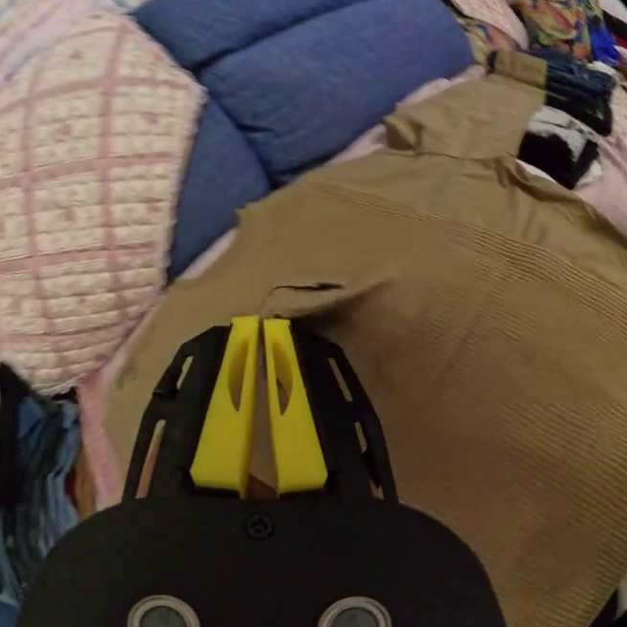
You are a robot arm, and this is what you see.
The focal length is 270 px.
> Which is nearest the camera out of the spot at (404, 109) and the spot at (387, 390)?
The spot at (387, 390)
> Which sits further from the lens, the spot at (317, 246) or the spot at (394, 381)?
The spot at (317, 246)
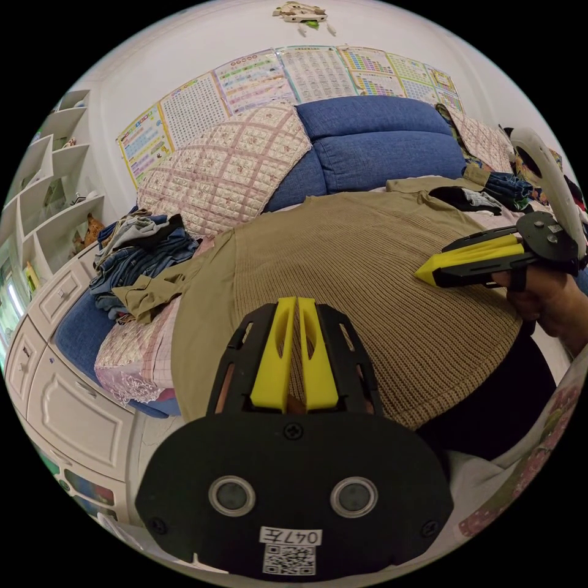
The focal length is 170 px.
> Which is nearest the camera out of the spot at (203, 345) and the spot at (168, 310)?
The spot at (203, 345)
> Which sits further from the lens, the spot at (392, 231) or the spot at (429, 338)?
The spot at (392, 231)
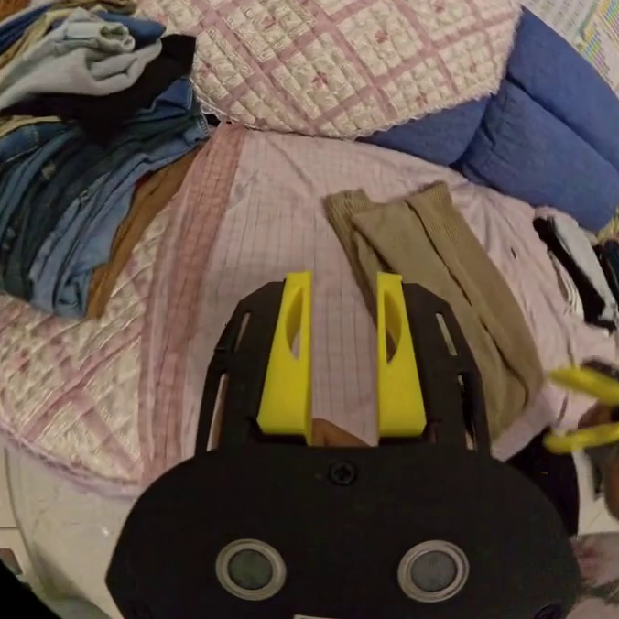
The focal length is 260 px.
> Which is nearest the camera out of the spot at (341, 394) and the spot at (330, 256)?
The spot at (341, 394)
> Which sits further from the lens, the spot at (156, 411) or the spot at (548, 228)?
The spot at (548, 228)
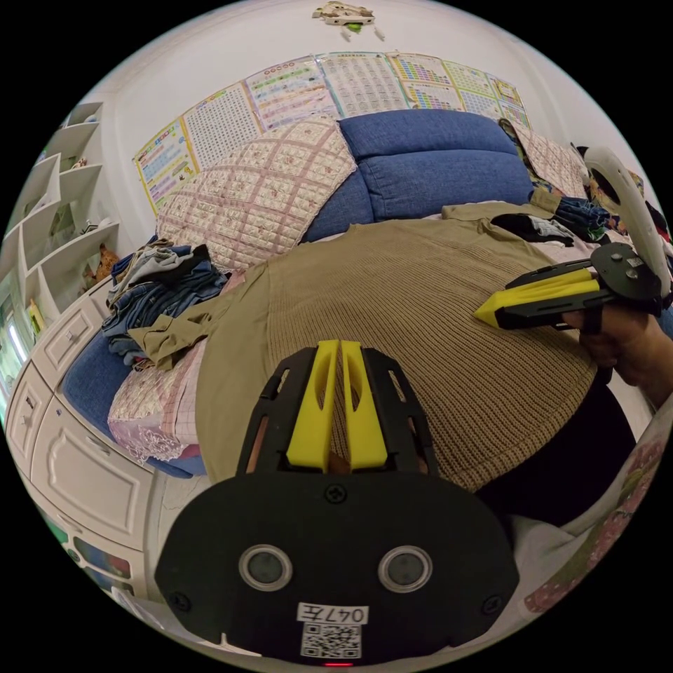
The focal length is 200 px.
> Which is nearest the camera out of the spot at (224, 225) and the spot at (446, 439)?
The spot at (446, 439)
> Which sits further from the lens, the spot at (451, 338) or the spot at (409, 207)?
The spot at (409, 207)
